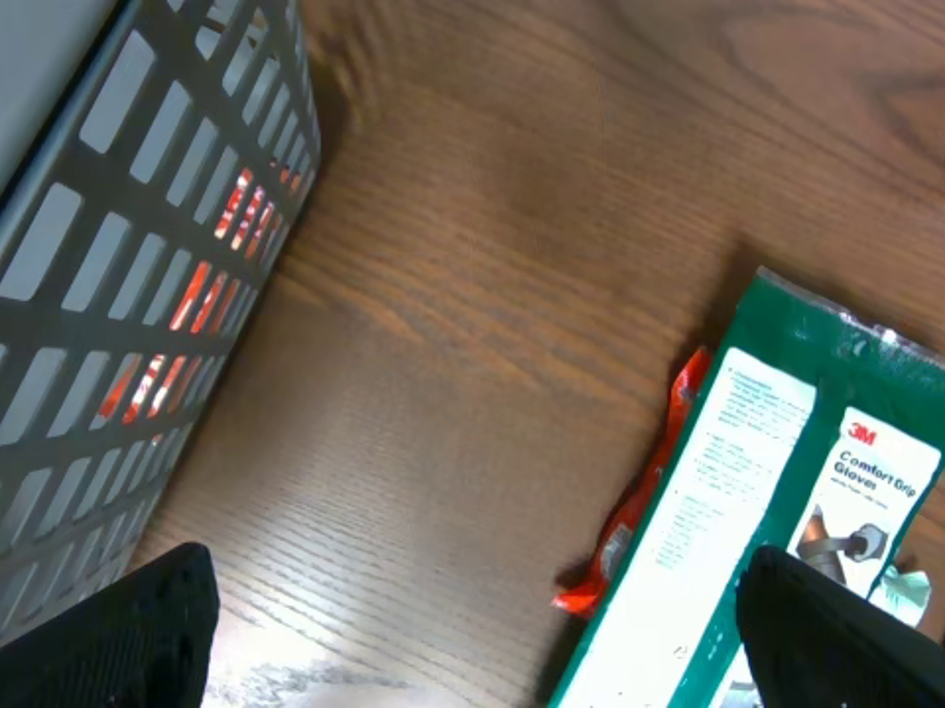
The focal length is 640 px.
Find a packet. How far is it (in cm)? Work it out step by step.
Location: (833, 410)
Opposite edges: (661, 488), (870, 589)
Span in the image = √((870 − 661)² + (589 − 488)²) = 232 px
Actual span ≈ 12.3 cm
Depth = focal length × actual span ÷ span in the image = 640 × 12.3 ÷ 232 = 33.9 cm
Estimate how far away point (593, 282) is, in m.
0.377
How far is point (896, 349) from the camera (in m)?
0.336
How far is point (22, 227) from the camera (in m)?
0.101
